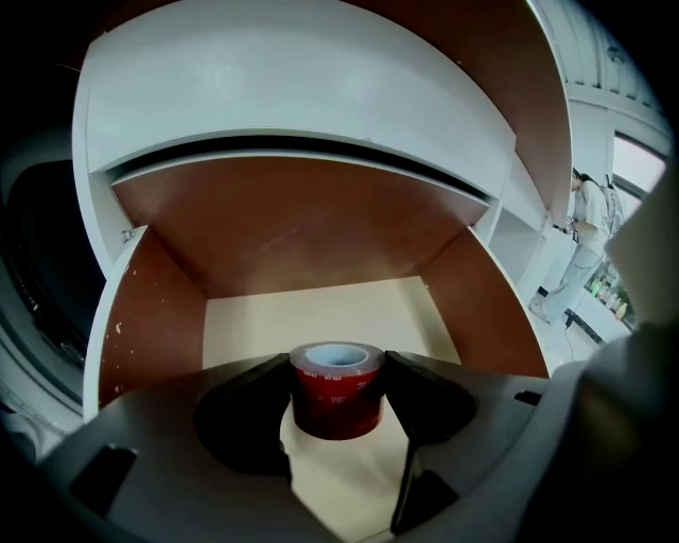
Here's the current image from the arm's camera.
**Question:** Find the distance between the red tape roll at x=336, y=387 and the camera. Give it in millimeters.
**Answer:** 69 millimeters

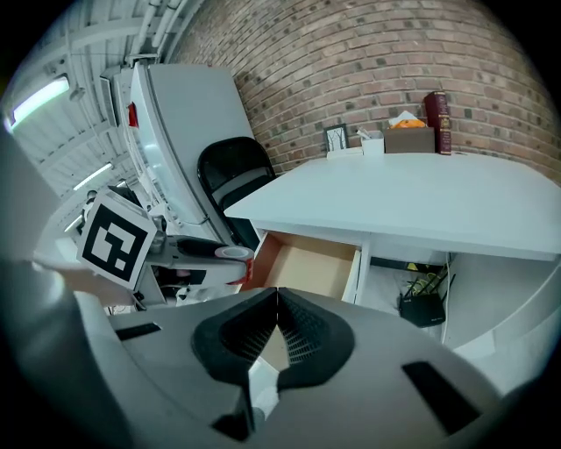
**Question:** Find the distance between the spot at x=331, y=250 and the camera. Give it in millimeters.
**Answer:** 348 millimeters

